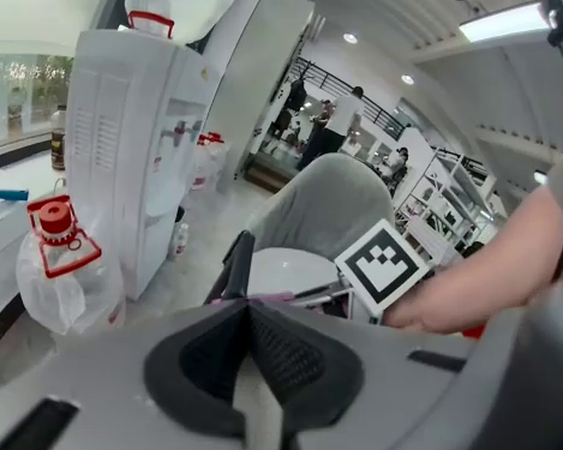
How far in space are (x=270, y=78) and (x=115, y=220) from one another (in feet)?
4.72

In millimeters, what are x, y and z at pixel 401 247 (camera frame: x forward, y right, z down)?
(162, 114, 22)

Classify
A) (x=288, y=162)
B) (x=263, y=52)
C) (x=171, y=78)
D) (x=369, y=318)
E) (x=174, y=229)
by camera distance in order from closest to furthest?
(x=369, y=318) < (x=171, y=78) < (x=174, y=229) < (x=263, y=52) < (x=288, y=162)

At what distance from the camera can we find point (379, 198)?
473mm

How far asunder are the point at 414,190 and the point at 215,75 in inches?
145.79

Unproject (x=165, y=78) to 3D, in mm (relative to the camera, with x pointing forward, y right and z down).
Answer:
(211, -189, -252)

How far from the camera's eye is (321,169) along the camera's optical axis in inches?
16.13

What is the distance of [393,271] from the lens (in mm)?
159

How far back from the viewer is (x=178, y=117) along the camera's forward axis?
1.048ft

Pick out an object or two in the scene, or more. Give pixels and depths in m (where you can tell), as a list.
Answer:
- chair [329, 198]: 0.454 m
- clear red-capped water jug [66, 270]
- white water dispenser [126, 144]

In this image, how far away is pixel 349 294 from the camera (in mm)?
169

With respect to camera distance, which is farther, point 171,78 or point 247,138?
point 247,138

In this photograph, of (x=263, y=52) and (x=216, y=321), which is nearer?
(x=216, y=321)

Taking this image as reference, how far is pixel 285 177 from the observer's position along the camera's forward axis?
2603 mm

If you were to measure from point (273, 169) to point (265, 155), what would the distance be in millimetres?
389

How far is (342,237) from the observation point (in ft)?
1.69

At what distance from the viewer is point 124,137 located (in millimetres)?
250

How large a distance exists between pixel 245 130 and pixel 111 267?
1385 mm
